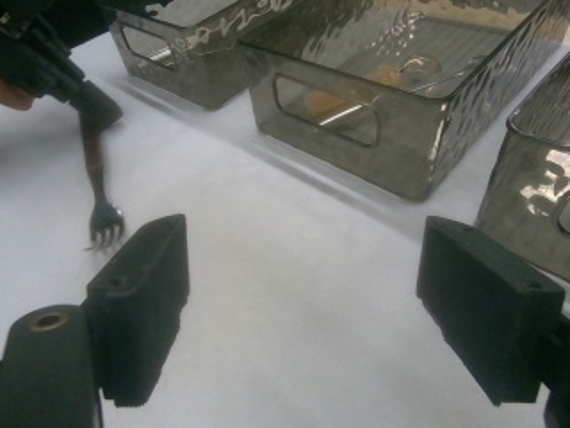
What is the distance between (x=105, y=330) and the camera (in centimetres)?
6.4

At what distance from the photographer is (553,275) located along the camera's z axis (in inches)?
8.11

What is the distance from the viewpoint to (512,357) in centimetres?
7.2

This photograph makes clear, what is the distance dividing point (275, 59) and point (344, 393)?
0.199 m

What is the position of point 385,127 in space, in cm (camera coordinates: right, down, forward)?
(5.7, -5.0, 22.5)

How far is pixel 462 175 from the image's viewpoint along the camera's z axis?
0.869 feet

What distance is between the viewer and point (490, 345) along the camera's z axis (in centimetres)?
7.6

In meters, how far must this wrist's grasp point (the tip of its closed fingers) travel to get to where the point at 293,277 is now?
0.116

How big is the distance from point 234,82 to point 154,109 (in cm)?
8.2

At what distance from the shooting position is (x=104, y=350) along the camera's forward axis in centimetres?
6.5

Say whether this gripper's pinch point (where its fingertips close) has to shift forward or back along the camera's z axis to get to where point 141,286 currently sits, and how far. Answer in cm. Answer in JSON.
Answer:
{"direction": "back", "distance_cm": 4.6}

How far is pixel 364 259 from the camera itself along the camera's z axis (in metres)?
0.229

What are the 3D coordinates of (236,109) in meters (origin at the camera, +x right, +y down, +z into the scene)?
(-0.045, -0.094, 0.349)

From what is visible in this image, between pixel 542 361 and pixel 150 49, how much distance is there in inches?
15.08

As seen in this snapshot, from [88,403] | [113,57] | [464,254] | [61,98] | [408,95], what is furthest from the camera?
[113,57]

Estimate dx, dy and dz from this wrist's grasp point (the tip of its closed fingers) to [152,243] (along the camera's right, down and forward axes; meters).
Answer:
(-0.032, -0.001, -0.031)

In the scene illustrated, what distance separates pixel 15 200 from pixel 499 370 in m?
0.340

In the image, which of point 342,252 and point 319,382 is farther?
point 342,252

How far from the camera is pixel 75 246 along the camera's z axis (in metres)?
0.257

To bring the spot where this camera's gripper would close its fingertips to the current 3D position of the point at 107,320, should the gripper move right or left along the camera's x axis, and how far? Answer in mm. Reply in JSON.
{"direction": "left", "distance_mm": 34}

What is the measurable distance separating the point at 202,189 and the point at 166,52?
15.8 cm

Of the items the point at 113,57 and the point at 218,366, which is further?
the point at 113,57

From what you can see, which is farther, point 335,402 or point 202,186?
point 202,186

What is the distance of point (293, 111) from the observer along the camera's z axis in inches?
11.25

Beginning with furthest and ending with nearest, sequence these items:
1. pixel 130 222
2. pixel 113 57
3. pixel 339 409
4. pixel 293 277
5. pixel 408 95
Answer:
pixel 113 57, pixel 130 222, pixel 293 277, pixel 408 95, pixel 339 409

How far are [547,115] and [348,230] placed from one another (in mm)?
138

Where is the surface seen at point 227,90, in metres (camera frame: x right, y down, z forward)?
(-0.053, -0.112, 0.350)
